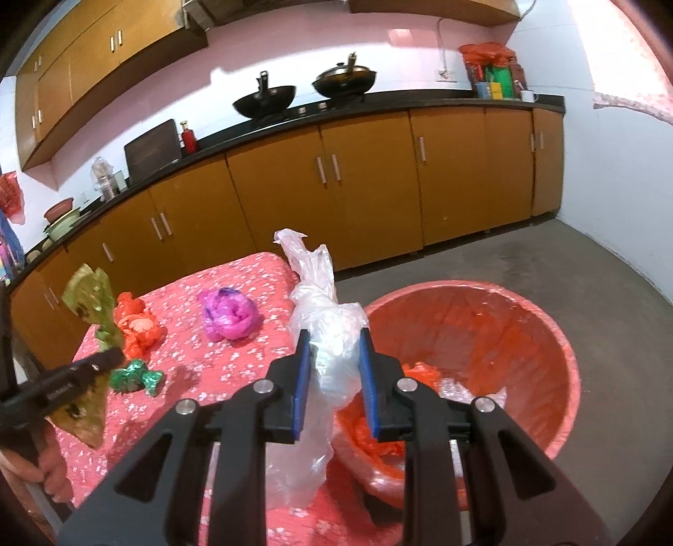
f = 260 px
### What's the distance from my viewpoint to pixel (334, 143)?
around 90.2 centimeters

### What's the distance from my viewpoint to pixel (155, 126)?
around 111.4 centimeters

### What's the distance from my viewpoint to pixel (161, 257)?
around 100.2 centimeters

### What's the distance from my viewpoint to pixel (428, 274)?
around 113.7 centimeters

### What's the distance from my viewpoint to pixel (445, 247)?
around 127.2 centimeters

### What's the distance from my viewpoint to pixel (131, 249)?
around 94.7 centimeters

